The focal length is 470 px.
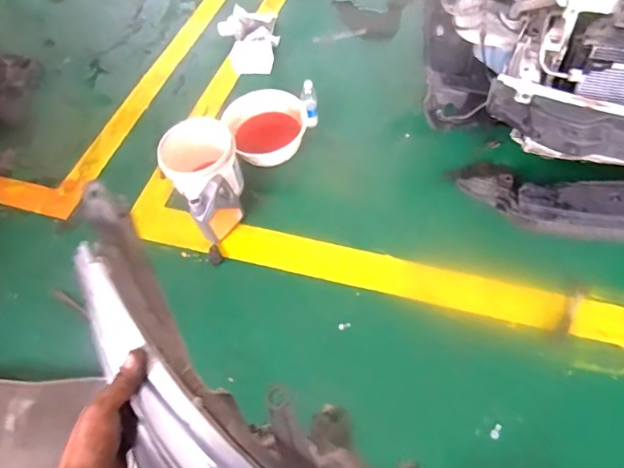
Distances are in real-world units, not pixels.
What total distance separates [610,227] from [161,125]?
1813mm

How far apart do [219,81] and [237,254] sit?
895 mm

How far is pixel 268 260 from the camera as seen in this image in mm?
1722

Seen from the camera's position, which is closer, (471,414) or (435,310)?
(471,414)

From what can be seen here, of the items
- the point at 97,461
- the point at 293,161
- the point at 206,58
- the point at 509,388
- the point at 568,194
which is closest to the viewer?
the point at 97,461

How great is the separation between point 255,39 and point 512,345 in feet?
5.707

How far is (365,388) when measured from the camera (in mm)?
1474

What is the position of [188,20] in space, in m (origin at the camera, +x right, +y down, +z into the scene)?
(-0.608, -1.058, 2.325)

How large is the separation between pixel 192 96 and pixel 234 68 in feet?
0.773

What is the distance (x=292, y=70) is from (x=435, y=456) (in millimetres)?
1653

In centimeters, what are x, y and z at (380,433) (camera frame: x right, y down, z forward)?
(20.5, 58.6, 143.0)

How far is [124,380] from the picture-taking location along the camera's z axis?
0.474 metres

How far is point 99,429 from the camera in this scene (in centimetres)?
46.1

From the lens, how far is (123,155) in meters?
2.089

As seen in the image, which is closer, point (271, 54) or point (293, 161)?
point (293, 161)

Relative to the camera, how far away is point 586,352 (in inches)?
55.10

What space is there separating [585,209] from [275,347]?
109.1 centimetres

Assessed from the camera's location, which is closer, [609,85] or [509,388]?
[609,85]

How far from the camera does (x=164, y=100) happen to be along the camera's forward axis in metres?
2.136

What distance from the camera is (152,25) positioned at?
2415 millimetres

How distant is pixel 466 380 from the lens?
4.575ft

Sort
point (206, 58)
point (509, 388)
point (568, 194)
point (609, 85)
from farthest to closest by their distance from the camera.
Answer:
point (206, 58), point (568, 194), point (509, 388), point (609, 85)

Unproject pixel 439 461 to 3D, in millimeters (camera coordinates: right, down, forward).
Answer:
(363, 640, 1355)
